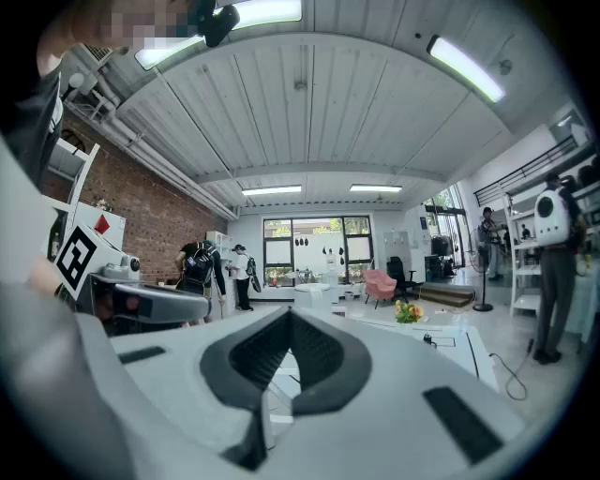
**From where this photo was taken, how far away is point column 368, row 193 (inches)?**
135.5

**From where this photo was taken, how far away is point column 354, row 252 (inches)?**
162.8

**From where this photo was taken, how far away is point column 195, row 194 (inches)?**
96.0

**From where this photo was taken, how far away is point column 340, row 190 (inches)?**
131.8

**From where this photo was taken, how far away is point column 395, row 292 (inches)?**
113.8

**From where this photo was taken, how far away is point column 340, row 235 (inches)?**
167.4

